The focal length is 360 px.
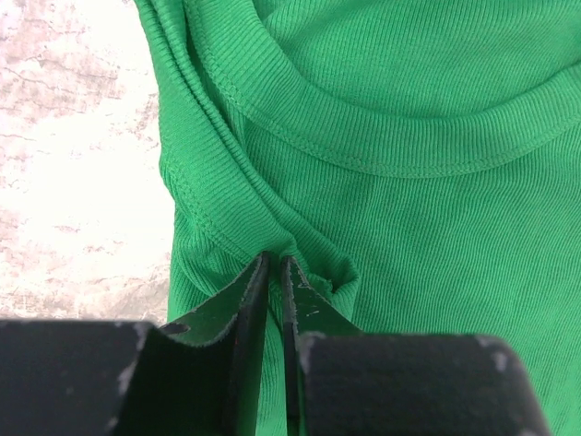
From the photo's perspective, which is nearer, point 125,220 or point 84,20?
point 84,20

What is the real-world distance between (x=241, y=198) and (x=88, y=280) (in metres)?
0.079

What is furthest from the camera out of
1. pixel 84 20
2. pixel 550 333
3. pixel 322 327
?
pixel 550 333

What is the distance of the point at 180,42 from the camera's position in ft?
0.398

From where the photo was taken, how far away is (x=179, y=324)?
77mm

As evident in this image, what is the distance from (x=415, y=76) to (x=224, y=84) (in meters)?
0.073

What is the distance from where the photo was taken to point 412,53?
0.137 metres

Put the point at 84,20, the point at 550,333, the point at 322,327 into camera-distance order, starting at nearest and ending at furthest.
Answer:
the point at 322,327 < the point at 84,20 < the point at 550,333

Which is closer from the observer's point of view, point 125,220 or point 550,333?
point 125,220

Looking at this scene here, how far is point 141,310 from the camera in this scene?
160mm

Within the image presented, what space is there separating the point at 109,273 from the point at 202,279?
4.4 centimetres

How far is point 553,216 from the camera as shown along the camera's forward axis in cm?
16.0

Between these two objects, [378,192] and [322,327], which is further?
[378,192]

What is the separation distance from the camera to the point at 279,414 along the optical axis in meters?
0.161

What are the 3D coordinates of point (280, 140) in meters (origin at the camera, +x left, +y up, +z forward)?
(0.004, 0.030, 0.140)

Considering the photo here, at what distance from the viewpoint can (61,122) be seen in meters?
0.134

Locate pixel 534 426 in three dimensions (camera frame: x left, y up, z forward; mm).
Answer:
(-19, -17, 28)

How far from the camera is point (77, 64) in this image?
12.9cm

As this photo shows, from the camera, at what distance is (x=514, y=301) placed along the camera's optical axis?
0.172 meters

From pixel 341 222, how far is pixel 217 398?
0.314 feet

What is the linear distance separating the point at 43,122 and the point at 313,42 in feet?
0.343

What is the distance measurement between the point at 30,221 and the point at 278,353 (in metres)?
0.115

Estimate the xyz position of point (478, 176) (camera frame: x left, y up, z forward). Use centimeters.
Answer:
(-7.9, 1.7, 15.1)
